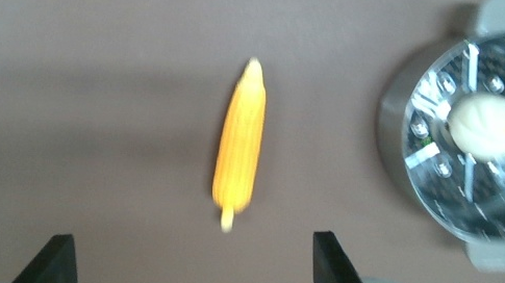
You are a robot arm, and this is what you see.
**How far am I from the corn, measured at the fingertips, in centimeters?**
30.4 cm in a straight line.

